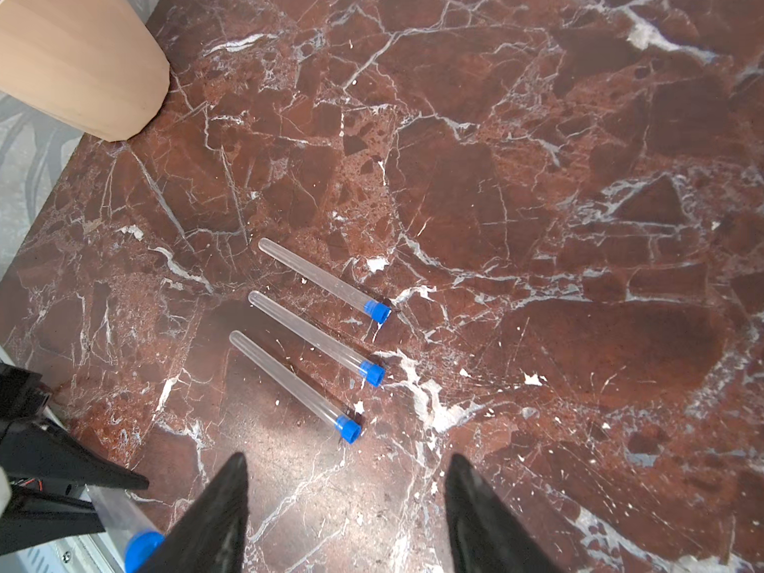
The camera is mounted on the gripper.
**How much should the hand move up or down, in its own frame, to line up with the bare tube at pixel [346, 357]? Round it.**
Down 11 cm

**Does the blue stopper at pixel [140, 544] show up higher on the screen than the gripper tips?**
No

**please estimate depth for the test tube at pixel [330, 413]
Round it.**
31 cm

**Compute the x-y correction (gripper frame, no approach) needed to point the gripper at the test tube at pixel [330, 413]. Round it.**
Left 1 cm and down 16 cm

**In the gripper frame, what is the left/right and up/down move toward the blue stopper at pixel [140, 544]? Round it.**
Left 8 cm and down 6 cm

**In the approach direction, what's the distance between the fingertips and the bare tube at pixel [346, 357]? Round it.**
18 cm

